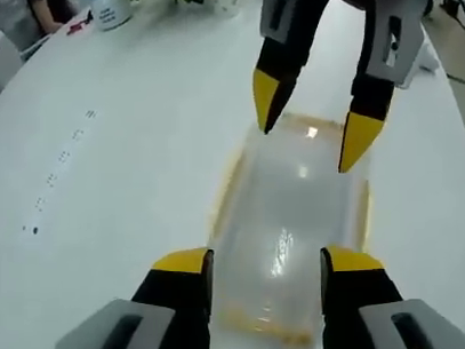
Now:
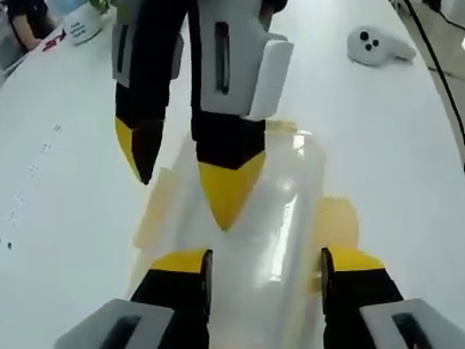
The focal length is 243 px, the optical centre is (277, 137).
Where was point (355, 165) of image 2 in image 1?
[387, 164]
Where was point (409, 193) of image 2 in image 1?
[430, 192]
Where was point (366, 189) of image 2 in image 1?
[395, 186]
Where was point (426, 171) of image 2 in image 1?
[445, 173]
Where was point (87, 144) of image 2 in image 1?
[127, 131]
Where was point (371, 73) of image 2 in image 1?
hidden
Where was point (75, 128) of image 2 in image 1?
[112, 114]
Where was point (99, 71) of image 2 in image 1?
[135, 59]
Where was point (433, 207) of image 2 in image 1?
[450, 206]
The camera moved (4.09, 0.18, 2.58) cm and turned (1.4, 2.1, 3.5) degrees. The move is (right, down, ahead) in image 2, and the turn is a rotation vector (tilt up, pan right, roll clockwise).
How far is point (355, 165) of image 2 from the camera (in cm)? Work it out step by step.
Same point in image 1: (387, 164)
Lens distortion: too large to triangulate
Depth: about 25.0 cm
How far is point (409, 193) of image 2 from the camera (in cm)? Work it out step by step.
Same point in image 1: (430, 192)
Lens distortion: too large to triangulate
Depth: about 22.9 cm
